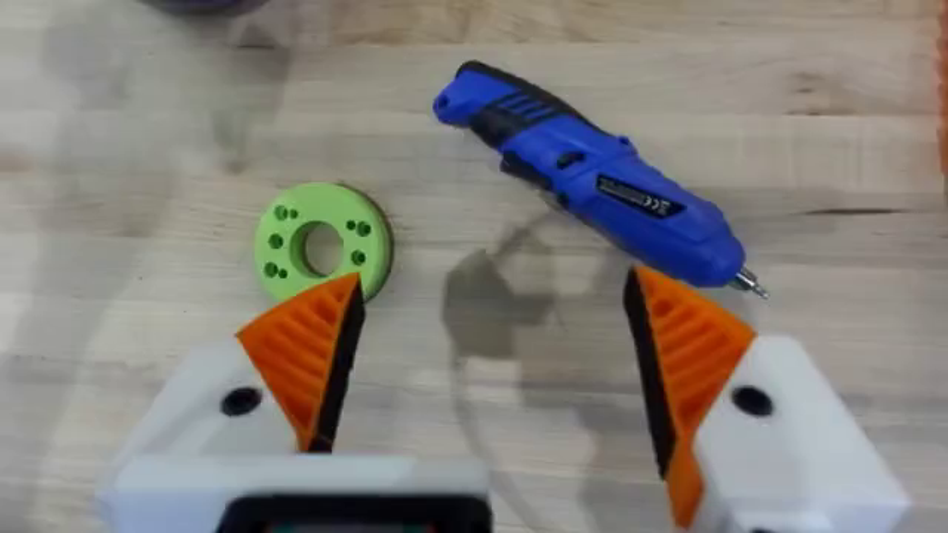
### narrower than 4 cm, the blue screwdriver near [593, 168]? (Y/N)
N

### Which is the closer of the two, the blue screwdriver near [593, 168] or the flat green holed disc near [323, 243]?
Going with the blue screwdriver.

### Could you tell me how long the blue screwdriver near [593, 168] is in the real world?
around 22.4 cm

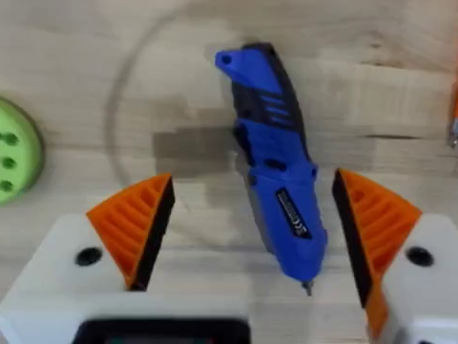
### narrower than 11 cm, the screwdriver near [274, 191]? (Y/N)
Y

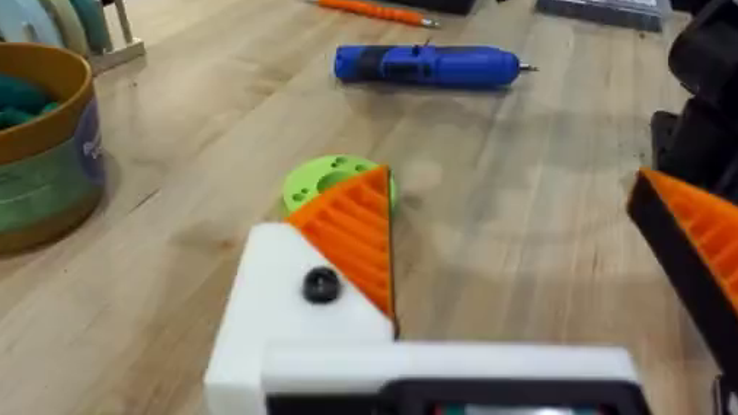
### narrower than 10 cm, the bright blue pen-shaped screwdriver near [427, 64]? (Y/N)
Y

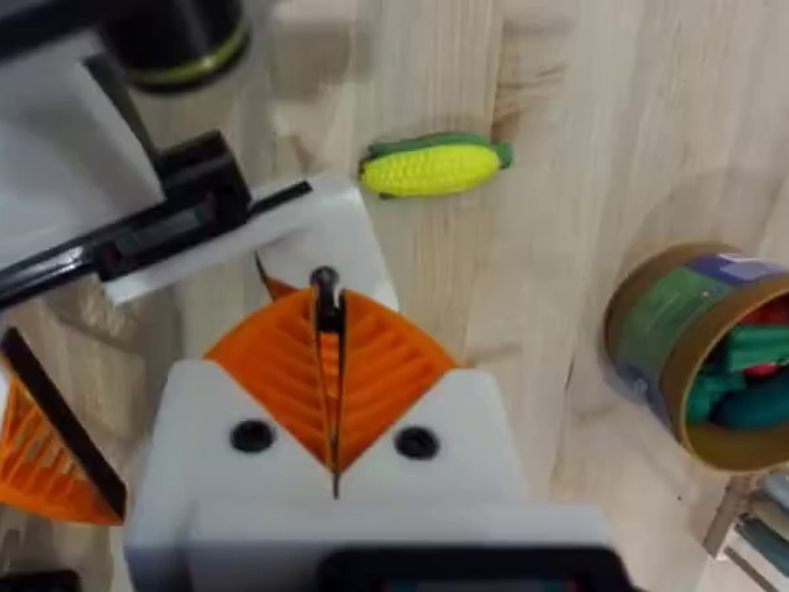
### narrower than 2 cm, the vegetable near [431, 165]? (Y/N)
N

